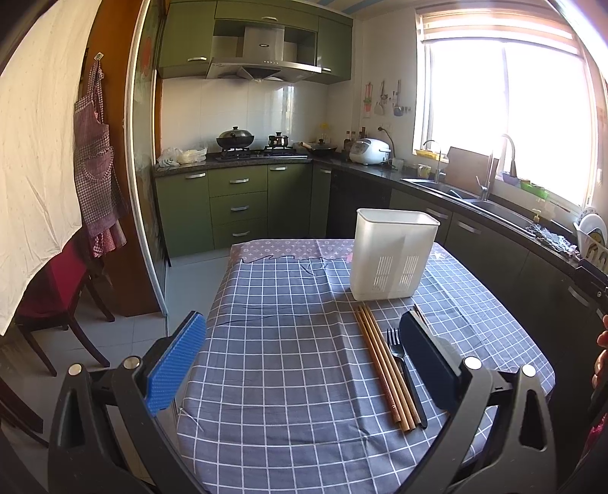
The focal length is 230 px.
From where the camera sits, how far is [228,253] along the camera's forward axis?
6.382 ft

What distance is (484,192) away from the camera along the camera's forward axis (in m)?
1.024

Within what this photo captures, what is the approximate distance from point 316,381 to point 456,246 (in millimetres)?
948

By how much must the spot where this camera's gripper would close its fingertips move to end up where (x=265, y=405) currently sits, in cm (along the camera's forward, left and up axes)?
(10.2, 4.4, -15.2)

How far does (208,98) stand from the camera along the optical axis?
1.708 metres

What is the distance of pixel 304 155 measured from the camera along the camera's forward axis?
1.966 meters

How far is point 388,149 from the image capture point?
1.702 meters

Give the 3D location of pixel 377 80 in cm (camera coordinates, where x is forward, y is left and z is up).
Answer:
(163.7, -68.9, 152.5)

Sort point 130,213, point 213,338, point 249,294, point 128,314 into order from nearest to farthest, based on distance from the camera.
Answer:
point 213,338, point 249,294, point 130,213, point 128,314

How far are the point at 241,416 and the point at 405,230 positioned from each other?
1.159ft

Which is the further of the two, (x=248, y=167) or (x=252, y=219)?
(x=252, y=219)

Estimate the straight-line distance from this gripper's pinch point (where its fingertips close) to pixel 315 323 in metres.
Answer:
0.252

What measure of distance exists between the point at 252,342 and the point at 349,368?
5.72 inches

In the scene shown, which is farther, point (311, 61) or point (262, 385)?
point (311, 61)

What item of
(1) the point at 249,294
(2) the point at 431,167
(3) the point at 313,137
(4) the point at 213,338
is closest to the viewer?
(4) the point at 213,338

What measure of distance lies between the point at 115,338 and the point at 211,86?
85.31 inches

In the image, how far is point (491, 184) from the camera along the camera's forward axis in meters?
1.021

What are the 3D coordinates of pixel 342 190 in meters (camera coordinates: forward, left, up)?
(1.617, -0.290, 0.416)

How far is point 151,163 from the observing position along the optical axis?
1.406 metres

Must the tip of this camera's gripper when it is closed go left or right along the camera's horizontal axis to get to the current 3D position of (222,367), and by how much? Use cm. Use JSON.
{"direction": "left", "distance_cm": 10.8}

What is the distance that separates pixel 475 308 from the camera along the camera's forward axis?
38.4 centimetres

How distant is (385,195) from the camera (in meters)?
1.266

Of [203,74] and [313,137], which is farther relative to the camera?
[313,137]

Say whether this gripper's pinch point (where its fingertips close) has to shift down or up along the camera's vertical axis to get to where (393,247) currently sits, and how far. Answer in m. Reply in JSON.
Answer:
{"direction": "up", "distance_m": 0.036}

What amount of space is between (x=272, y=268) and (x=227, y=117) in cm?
197.2

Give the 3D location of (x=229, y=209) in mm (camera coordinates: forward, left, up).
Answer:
(1766, 568, 310)

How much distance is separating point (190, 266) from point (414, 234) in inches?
70.89
